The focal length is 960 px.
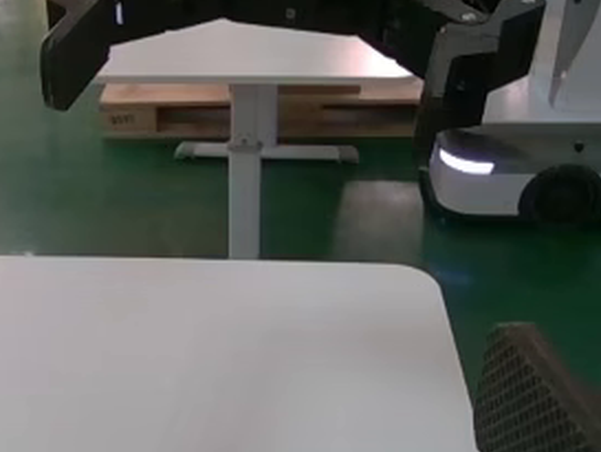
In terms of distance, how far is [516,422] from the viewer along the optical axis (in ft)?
0.493

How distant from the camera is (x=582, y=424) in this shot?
13.1 cm

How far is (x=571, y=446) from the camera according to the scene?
5.21 inches

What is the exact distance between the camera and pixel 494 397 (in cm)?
15.8
